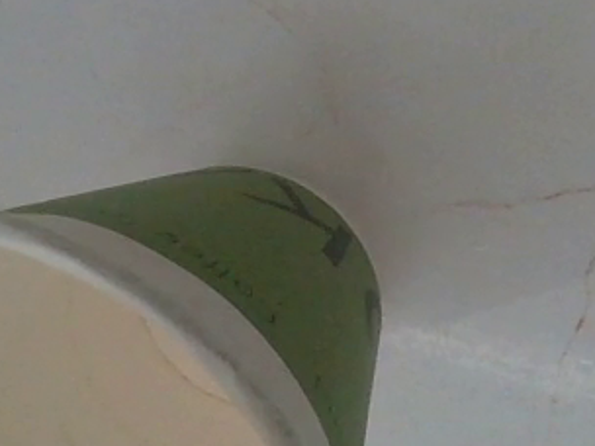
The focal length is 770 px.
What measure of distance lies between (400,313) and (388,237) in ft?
0.070

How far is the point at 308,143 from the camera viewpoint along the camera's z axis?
0.194m

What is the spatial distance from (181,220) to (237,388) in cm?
3.7

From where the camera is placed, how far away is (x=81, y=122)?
20.9cm

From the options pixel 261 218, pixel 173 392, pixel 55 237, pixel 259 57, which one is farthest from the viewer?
pixel 259 57

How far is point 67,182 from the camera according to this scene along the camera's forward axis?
217 mm

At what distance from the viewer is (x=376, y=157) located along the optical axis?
191 mm

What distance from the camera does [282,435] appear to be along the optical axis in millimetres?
76

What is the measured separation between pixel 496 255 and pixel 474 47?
0.166 ft

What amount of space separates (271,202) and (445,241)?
58mm

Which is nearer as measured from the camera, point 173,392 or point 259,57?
point 173,392

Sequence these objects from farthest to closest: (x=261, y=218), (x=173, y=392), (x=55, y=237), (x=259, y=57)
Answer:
(x=259, y=57) → (x=173, y=392) → (x=261, y=218) → (x=55, y=237)

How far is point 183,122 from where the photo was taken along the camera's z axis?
0.661ft

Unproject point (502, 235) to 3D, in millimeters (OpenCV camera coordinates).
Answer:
(50, 3, 188)

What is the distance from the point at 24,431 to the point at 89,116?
94 mm

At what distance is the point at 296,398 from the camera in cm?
8.4

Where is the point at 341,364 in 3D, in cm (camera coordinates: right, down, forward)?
(0.7, 2.1, 11.3)

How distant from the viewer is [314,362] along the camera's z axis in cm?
9.9

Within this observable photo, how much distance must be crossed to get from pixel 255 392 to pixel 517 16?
0.127 metres

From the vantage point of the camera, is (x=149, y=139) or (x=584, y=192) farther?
(x=149, y=139)

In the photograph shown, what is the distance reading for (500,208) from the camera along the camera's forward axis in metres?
0.186

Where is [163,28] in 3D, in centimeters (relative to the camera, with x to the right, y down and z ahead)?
(-3.3, -4.8, 19.5)

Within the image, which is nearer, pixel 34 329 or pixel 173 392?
pixel 34 329
